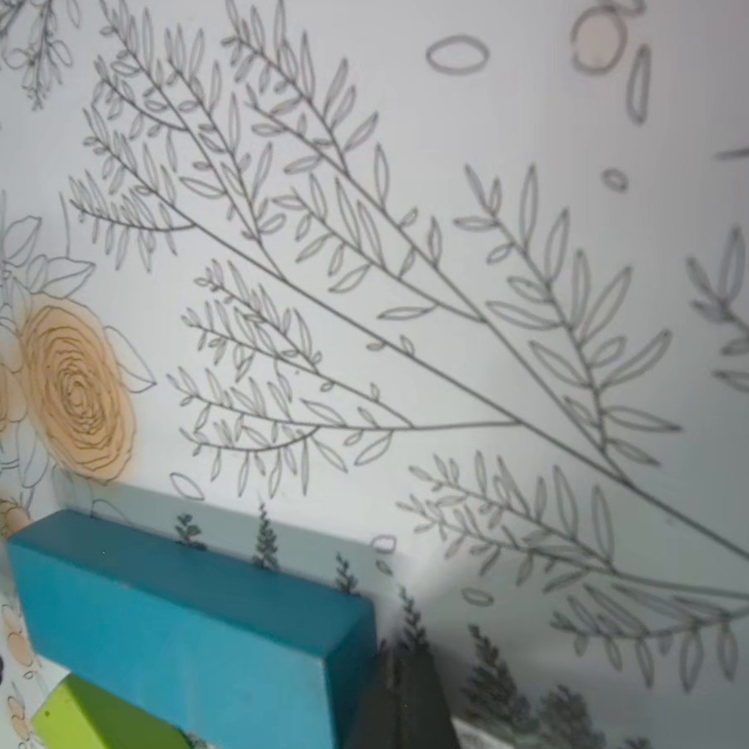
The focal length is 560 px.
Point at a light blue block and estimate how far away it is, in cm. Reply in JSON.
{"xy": [237, 651], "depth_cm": 9.5}
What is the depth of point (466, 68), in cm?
6.8
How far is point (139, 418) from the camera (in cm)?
11.5
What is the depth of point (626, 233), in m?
0.065
